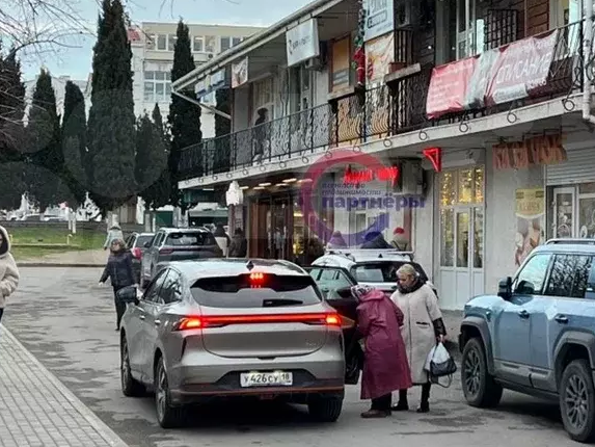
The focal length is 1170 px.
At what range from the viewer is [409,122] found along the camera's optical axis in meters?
23.2

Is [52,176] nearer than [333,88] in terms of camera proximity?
No

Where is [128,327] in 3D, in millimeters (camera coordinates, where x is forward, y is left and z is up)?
(13761, 1956, -1207)

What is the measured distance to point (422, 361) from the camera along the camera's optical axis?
12.5m

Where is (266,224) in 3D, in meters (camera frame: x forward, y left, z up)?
(39.81, 1.05, -0.02)

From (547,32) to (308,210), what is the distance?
17.9 meters

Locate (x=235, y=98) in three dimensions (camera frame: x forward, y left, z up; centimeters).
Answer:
(4127, 218, 439)

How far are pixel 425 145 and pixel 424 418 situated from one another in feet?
35.0

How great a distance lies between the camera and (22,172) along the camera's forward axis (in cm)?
7123

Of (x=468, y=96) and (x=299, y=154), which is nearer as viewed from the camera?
(x=468, y=96)

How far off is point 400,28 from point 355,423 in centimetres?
1450

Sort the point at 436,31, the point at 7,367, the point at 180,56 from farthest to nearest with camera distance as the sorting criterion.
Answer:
the point at 180,56
the point at 436,31
the point at 7,367

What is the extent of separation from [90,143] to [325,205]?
1483 inches

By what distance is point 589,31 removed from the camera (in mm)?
15521

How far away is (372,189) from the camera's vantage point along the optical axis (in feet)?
91.6

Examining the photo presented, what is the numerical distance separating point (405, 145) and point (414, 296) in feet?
33.9

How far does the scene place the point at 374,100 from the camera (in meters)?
25.7

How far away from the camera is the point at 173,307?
11585 millimetres

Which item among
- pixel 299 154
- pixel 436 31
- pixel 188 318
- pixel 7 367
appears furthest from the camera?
pixel 299 154

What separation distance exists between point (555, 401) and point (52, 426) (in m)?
5.00

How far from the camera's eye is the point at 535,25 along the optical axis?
796 inches

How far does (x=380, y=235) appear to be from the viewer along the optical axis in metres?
23.8
